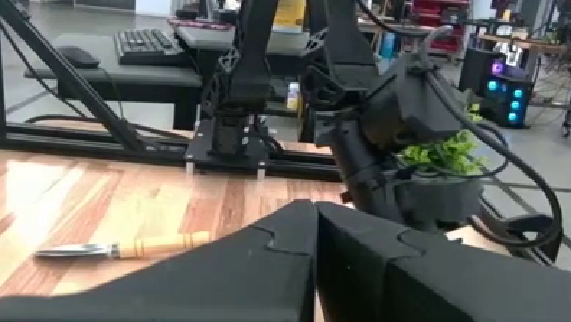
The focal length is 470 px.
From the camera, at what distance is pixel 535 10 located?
4.712m

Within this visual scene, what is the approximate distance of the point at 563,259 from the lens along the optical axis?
2261mm

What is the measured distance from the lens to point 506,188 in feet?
9.865

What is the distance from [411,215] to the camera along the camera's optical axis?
1.373 feet

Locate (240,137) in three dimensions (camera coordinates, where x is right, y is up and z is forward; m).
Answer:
(-0.069, 0.035, 0.710)

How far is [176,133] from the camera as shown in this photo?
843 mm

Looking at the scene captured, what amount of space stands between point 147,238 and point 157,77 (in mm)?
578

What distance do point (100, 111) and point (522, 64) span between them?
4450 millimetres

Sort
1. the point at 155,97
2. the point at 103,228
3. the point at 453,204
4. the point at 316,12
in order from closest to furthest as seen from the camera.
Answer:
1. the point at 453,204
2. the point at 316,12
3. the point at 103,228
4. the point at 155,97

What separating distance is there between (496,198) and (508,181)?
39.8cm

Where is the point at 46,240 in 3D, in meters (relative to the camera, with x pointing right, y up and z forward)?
(-0.250, -0.083, 0.485)

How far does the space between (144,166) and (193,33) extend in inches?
20.30

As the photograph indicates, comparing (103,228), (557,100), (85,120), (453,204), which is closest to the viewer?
(453,204)

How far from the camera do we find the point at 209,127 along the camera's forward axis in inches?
30.91

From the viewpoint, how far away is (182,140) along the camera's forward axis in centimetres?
76.2

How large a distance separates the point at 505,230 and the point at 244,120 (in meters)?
0.383

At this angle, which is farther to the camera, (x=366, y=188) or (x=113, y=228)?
(x=113, y=228)

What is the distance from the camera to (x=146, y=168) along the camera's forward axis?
68.9 cm

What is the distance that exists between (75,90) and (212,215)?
28.8 cm

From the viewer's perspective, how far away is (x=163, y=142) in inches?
29.17

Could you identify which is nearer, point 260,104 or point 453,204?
point 453,204

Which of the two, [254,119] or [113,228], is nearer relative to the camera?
[113,228]

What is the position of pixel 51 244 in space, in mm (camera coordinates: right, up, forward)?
(-242, -86, 478)
